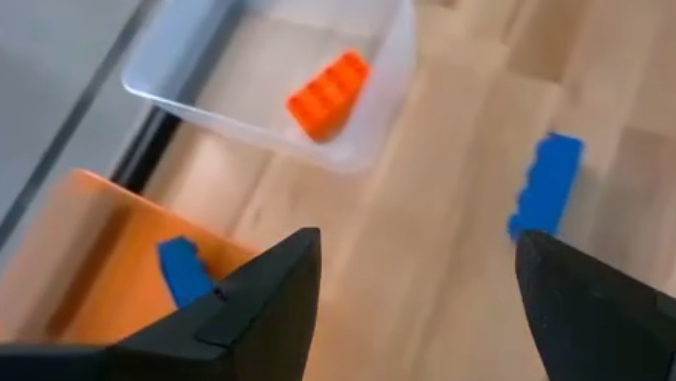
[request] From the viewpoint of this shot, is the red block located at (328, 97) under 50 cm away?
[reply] yes
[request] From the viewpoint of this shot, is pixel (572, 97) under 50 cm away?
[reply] yes
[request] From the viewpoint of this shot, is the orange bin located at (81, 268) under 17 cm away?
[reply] no
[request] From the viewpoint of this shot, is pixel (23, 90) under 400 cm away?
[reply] yes
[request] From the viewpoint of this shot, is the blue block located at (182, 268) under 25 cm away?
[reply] no
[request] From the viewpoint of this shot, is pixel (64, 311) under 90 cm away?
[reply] yes
